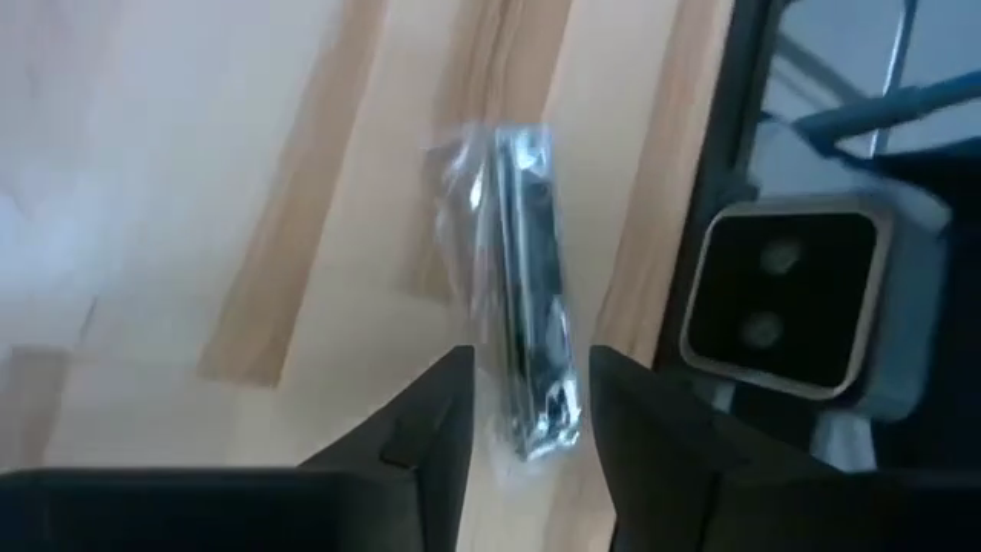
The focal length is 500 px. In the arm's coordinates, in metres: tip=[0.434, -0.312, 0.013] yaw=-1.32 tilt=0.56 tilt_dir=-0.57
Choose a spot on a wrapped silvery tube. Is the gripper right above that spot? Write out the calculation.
Wrapped silvery tube: at (523, 292)
Where the gripper would land: (511, 359)
Offset right in the image ≈ 0.002 m
Offset up in the image ≈ 0.016 m
Image right, in the arm's axes = (cos(yaw), sin(yaw)) = (cos(-1.32), sin(-1.32)) = (0.248, -0.969)
Image up, in the arm's axes = (-sin(yaw), cos(yaw)) = (0.969, 0.248)
Move = offset right * image right + offset up * image up = 0.002 * (0.248, -0.969) + 0.016 * (0.969, 0.248) = (0.016, 0.002) m
New position = tip + move = (0.434, -0.312) + (0.016, 0.002) = (0.450, -0.310) m
Distance to move = sqrt(0.016^2 + 0.002^2) = 0.016 m
Lined up (within 0.02 m)? 0.016 < 0.02, so yes
